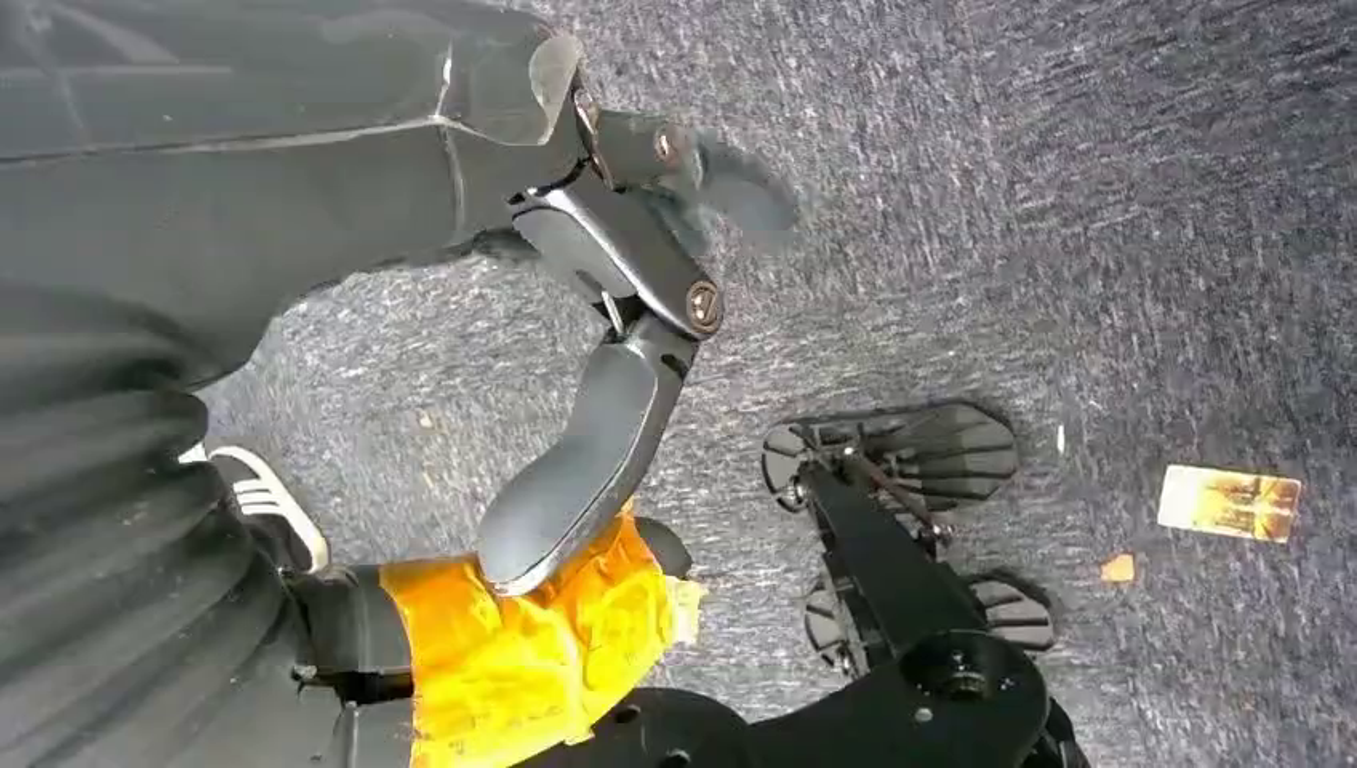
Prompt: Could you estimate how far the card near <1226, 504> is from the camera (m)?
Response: 0.535 meters.

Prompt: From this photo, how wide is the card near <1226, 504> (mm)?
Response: 53 millimeters.

